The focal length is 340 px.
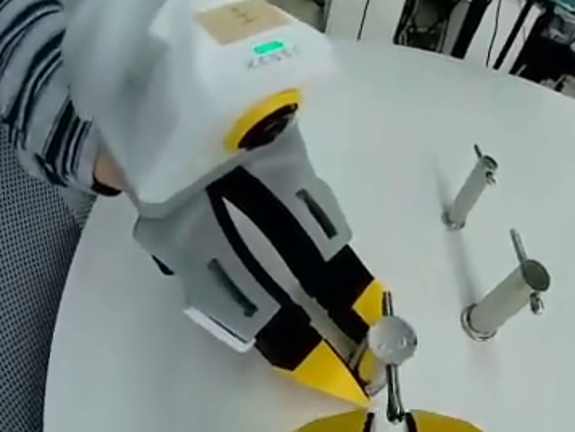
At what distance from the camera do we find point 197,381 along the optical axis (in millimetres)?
164

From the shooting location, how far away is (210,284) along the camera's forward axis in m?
0.127

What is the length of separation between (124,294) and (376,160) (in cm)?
21.4

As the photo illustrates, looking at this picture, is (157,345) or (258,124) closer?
(258,124)

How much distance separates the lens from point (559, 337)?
171 millimetres

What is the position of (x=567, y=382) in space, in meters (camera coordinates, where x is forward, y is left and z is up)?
(0.149, -0.183, -0.110)

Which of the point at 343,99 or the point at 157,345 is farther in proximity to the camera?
the point at 343,99

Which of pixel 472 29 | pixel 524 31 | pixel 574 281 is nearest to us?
pixel 574 281

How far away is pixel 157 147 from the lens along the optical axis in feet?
0.284

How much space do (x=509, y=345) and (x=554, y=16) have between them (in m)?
2.640

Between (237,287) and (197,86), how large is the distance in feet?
0.265

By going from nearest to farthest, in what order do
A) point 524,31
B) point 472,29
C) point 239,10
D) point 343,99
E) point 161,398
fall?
point 239,10
point 161,398
point 343,99
point 472,29
point 524,31

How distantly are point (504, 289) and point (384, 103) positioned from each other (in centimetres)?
24.1

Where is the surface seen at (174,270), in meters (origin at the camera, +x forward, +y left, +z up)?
(0.122, 0.043, -0.019)

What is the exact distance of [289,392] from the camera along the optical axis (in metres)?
0.160

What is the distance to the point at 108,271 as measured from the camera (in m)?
0.205

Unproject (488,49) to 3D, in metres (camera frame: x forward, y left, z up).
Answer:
(1.533, -1.064, 1.011)

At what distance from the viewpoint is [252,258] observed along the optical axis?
0.140 metres

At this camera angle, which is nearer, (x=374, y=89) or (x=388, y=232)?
(x=388, y=232)

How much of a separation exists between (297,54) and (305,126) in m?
0.215

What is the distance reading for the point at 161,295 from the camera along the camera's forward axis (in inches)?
7.69

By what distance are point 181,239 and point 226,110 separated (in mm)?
60

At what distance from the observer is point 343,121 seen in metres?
0.305
